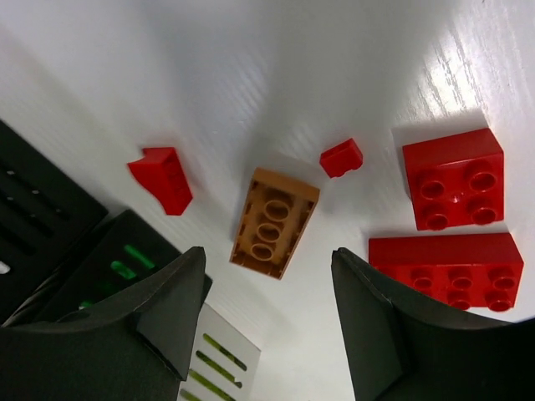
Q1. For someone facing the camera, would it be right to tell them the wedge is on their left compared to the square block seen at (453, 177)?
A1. No

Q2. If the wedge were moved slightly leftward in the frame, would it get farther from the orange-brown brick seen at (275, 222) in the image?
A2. Yes

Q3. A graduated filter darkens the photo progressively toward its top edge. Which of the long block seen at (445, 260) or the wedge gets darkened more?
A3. The wedge

